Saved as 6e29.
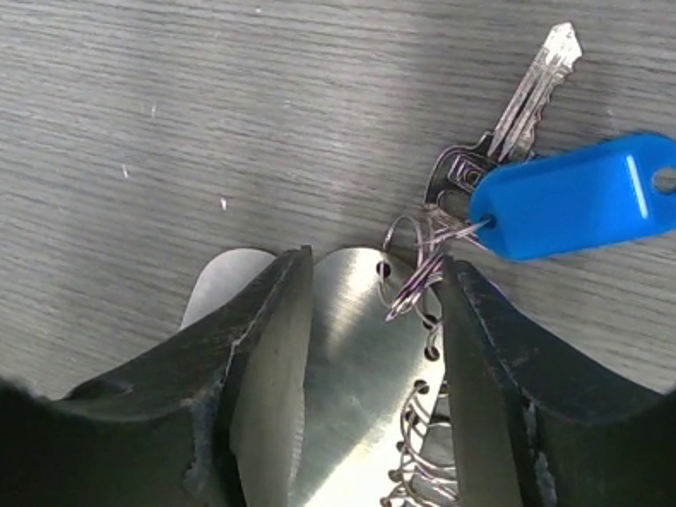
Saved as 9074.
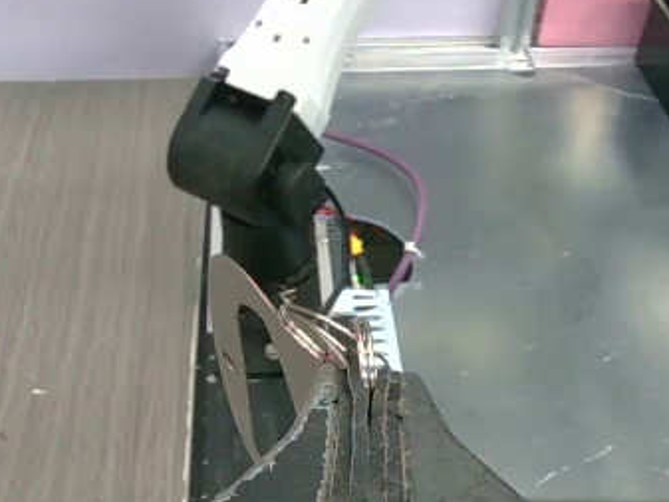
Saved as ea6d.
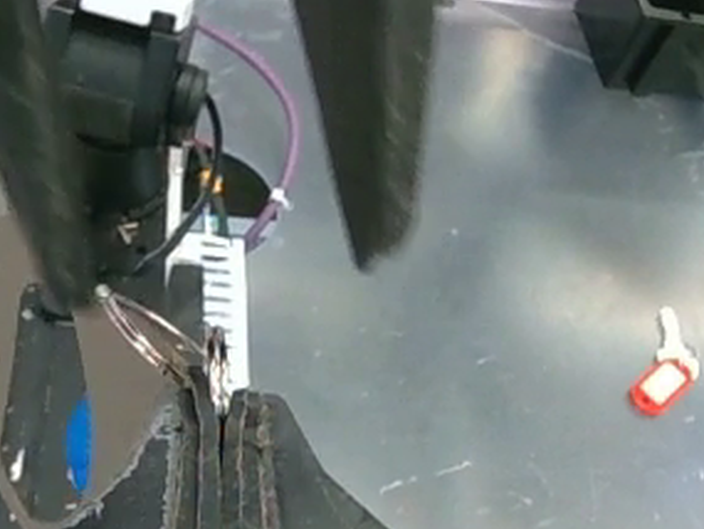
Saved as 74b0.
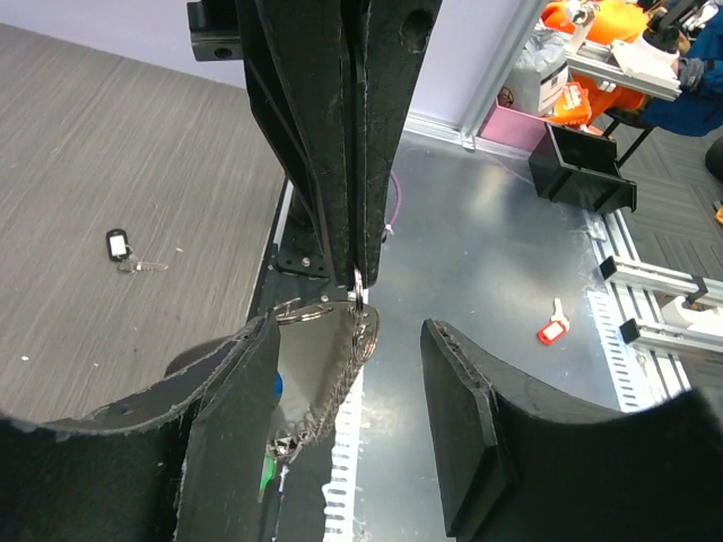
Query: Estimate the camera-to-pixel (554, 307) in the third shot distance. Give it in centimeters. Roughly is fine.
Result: 63 cm
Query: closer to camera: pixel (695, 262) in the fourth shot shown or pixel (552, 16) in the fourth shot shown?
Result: Pixel (552, 16) in the fourth shot shown
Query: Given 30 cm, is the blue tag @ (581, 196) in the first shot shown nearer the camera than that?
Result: Yep
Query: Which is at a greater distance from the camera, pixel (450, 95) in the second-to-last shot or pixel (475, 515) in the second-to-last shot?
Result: Pixel (450, 95) in the second-to-last shot
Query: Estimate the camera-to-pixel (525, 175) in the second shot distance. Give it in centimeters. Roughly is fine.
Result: 65 cm
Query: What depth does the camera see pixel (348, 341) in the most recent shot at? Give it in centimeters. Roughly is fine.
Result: 16 cm
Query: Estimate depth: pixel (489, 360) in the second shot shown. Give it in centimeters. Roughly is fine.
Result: 52 cm
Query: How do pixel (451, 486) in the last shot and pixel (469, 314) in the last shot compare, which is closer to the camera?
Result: Pixel (451, 486) in the last shot
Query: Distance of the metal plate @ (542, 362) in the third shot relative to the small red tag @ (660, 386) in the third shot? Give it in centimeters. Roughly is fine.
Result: 7 cm
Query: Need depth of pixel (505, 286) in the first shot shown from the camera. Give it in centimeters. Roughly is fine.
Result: 16 cm
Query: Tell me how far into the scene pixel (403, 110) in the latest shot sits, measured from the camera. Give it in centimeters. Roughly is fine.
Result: 12 cm
